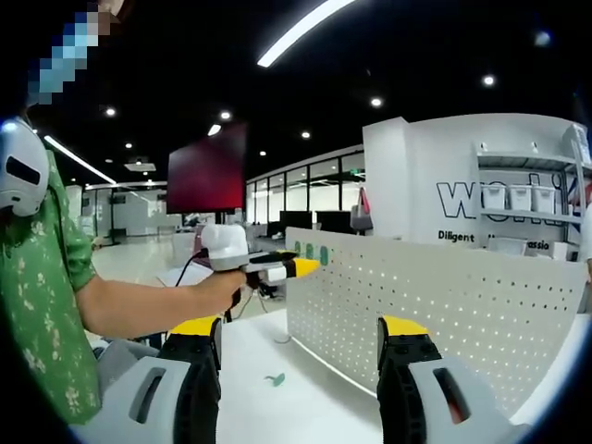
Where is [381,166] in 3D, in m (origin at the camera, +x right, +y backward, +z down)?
(1.165, -2.498, -0.880)

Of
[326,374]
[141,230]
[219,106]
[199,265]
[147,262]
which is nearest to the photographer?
[326,374]

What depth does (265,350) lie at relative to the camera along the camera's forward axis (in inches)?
20.19

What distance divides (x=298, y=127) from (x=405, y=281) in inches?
156.49

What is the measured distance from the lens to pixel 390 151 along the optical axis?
2342mm

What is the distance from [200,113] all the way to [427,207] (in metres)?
3.847

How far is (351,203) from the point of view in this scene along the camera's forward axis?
3862 millimetres

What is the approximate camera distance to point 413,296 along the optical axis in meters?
0.268

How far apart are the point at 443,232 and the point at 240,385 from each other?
2.669 meters

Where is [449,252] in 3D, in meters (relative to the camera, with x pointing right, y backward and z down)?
(0.217, -0.221, 0.033)

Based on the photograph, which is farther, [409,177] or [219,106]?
[219,106]

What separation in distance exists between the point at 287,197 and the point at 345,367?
17.221 feet

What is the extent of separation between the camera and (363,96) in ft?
8.172

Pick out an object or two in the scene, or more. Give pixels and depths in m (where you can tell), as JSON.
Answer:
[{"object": "loose green hook", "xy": [275, 379], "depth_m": 0.366}, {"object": "dark red screen", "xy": [208, 174], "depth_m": 0.745}, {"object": "white table", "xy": [305, 407]}]

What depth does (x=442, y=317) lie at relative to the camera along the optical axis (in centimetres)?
22.0

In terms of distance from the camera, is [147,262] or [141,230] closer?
[147,262]

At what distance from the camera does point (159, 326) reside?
0.714 ft

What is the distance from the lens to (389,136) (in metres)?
2.321
